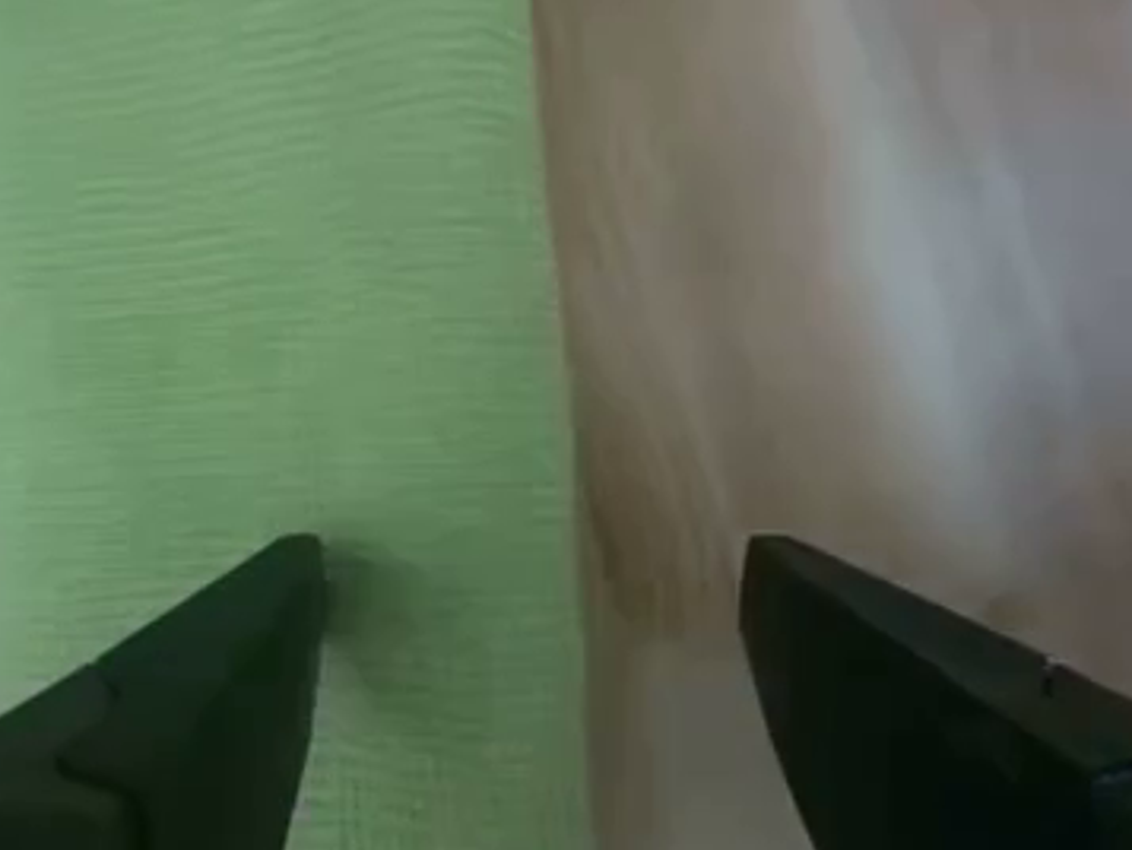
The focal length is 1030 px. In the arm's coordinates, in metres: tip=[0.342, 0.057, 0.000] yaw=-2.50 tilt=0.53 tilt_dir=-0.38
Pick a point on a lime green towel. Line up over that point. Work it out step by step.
Lime green towel: pixel (252, 248)
Going straight down, the gripper lands at: (555, 562)
Offset right in the image ~ -0.037 m
Offset up in the image ~ 0.039 m
Image right, in the arm's axes = (cos(yaw), sin(yaw)) = (cos(-2.50), sin(-2.50)) = (-0.801, -0.598)
Image up, in the arm's axes = (-sin(yaw), cos(yaw)) = (0.598, -0.801)
Move = offset right * image right + offset up * image up = -0.037 * (-0.801, -0.598) + 0.039 * (0.598, -0.801) = (0.053, -0.009) m
New position = tip + move = (0.342, 0.057) + (0.053, -0.009) = (0.395, 0.048) m
Distance to move = sqrt(0.053**2 + (-0.009)**2) = 0.054 m
Already lined up (within 0.02 m)? 0.054 >= 0.02, so no
